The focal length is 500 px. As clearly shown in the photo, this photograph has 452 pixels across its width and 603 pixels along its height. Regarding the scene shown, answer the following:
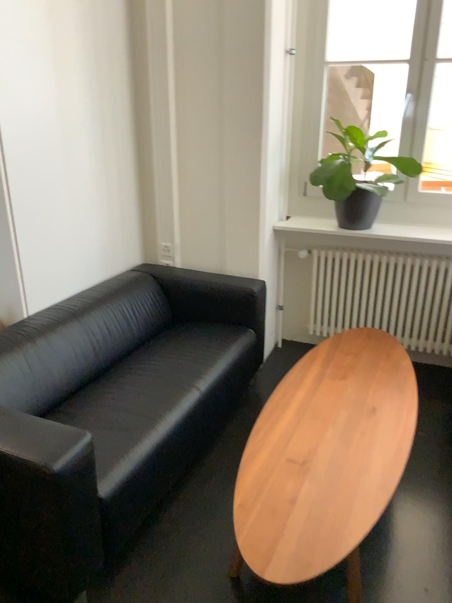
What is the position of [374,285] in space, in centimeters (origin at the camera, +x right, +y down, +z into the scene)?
(94, -6, 314)

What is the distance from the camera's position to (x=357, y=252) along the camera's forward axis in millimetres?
3096

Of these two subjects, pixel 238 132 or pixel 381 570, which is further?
pixel 238 132

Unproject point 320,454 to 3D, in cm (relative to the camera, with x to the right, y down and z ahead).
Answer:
(34, 57, 179)

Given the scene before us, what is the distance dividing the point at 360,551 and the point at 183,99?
2410mm

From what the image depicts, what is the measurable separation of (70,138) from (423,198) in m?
2.08

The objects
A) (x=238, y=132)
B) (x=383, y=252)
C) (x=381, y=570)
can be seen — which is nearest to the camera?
(x=381, y=570)

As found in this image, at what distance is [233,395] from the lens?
2.74 metres

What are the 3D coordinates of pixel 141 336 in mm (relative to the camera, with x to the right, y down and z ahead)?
(-466, 233, 2775)

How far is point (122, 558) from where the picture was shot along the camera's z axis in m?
1.86

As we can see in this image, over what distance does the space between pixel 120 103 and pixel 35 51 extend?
69 cm

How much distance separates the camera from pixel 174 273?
9.68ft

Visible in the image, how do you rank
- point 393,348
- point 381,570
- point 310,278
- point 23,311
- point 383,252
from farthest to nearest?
1. point 310,278
2. point 383,252
3. point 393,348
4. point 23,311
5. point 381,570

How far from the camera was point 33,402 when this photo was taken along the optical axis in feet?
6.72

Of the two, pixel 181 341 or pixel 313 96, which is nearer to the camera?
pixel 181 341

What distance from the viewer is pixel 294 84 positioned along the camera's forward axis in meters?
3.09

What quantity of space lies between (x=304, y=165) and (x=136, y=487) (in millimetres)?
2306

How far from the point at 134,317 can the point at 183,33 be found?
158 cm

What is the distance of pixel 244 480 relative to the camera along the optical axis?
5.52 ft

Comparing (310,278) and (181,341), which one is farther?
(310,278)

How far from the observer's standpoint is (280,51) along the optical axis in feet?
9.27

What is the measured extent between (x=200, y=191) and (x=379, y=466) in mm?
1895

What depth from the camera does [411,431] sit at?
201cm
